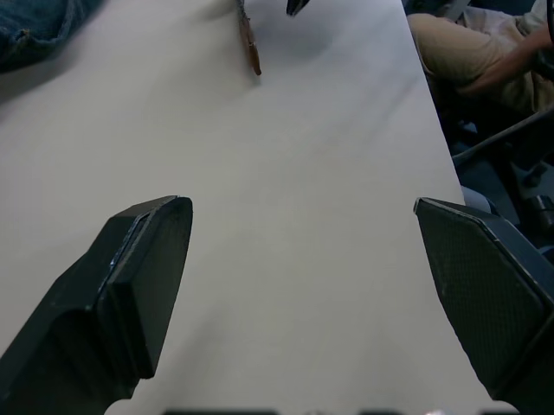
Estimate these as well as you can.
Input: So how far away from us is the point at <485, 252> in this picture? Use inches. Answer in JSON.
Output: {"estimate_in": 2.7}
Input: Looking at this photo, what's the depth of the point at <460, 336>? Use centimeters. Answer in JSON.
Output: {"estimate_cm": 7.7}
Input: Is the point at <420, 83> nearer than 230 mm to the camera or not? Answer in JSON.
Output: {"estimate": false}
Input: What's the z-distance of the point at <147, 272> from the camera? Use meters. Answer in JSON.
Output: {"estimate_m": 0.065}
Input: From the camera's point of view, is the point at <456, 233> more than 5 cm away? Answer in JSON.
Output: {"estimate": true}
